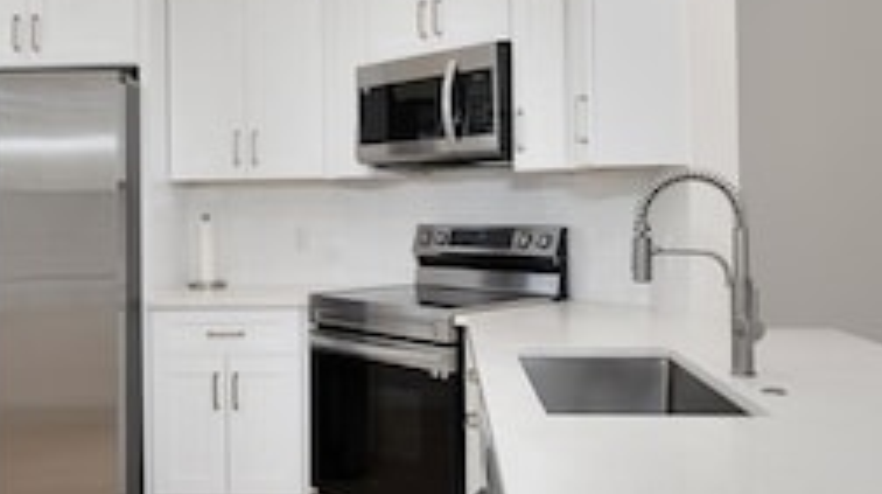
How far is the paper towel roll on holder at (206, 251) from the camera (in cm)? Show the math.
Edge pixels: (198, 213), (210, 290)
Actual size ≈ 36.1 cm
Size in the image = √((210 − 198)² + (290 − 213)²) = 78 px
Focal length ≈ 840 px
Distance from the camera = focal length × actual size / size in the image = 840 × 36.1 / 78 = 388.8 cm
